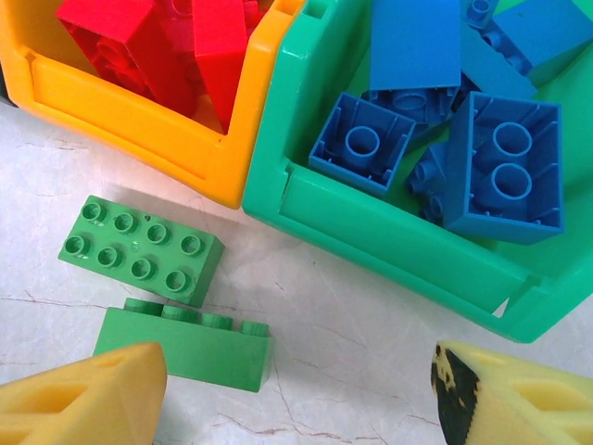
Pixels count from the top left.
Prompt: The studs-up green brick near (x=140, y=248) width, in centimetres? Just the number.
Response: 3.1

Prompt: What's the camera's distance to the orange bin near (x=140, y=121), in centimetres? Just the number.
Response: 14.9

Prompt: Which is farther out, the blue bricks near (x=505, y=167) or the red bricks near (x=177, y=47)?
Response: red bricks

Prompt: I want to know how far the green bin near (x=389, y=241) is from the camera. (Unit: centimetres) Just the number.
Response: 13.3

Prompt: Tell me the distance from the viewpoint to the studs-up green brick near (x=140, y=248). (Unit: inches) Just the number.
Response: 6.2

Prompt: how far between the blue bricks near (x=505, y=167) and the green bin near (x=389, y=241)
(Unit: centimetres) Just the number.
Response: 4.6

